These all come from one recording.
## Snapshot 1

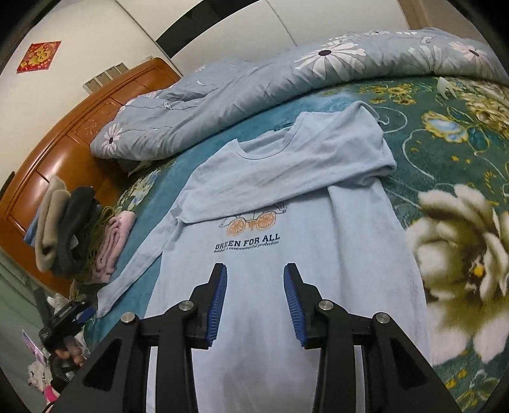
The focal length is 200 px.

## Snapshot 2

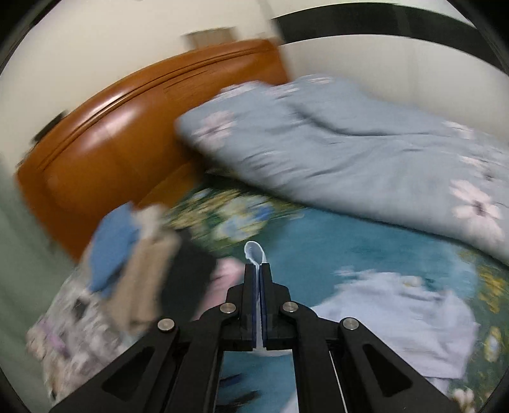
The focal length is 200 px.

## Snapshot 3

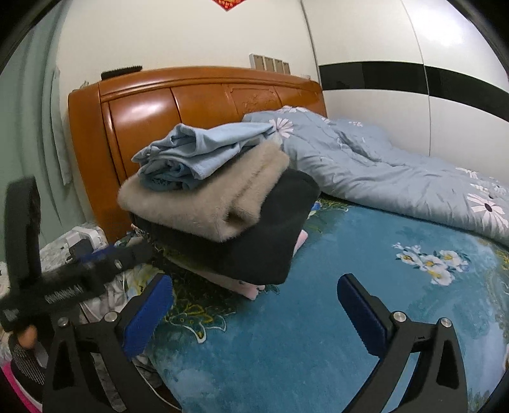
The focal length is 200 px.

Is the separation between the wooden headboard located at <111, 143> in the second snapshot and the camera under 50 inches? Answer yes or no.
Yes
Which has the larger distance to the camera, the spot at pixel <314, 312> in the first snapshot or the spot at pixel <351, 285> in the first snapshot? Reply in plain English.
The spot at pixel <351, 285> in the first snapshot, by depth.
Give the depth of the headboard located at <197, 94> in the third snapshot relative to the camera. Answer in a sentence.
The camera is 27.0 inches from the headboard located at <197, 94> in the third snapshot.
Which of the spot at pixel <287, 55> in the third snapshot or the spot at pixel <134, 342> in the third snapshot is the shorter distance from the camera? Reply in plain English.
The spot at pixel <134, 342> in the third snapshot, it seems.
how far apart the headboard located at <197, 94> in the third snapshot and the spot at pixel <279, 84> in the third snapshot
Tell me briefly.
approx 23.0 inches
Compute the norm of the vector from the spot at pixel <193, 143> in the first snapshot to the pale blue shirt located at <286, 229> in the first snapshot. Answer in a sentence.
The distance is about 20.0 inches.
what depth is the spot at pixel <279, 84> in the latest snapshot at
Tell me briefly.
About 40.2 inches from the camera.
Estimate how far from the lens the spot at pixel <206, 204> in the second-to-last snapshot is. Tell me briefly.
Estimated at 29.9 inches.
